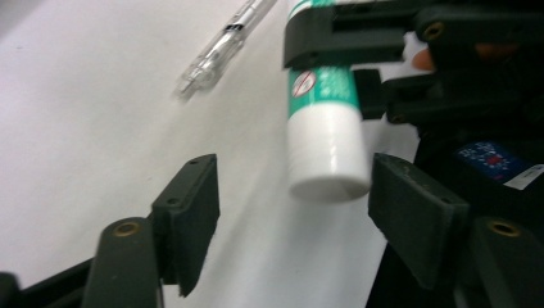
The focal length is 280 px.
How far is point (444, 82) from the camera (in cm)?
12.4
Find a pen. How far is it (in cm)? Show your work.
Position in the image: (200, 76)
Edge pixels: (214, 37), (234, 53)
Size in the image = √((234 − 214)² + (53 − 37)²) = 26 px
Actual size ≈ 1.7 cm
Distance = focal length × actual size ÷ size in the image = 280 × 1.7 ÷ 26 = 18.3 cm
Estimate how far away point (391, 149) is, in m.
0.196
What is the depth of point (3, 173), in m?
0.147
